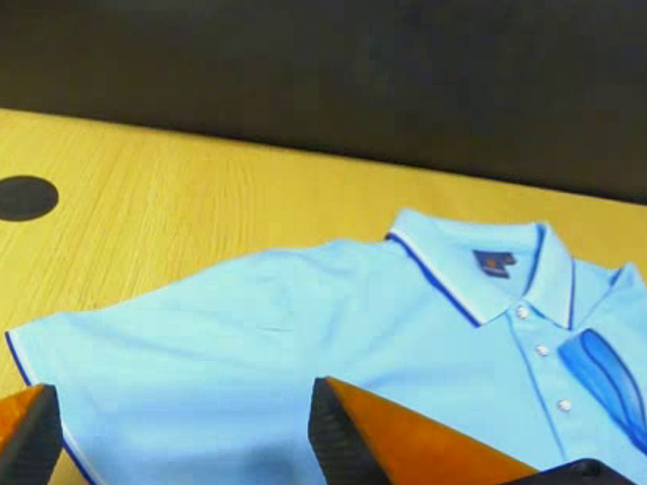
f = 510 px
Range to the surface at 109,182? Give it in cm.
30.1 cm.
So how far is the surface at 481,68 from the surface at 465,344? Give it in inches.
The distance is about 10.0 in.
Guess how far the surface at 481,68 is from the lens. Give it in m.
0.388 m, roughly.
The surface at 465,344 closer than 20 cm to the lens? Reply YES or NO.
NO
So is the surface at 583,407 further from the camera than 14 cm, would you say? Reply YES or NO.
YES
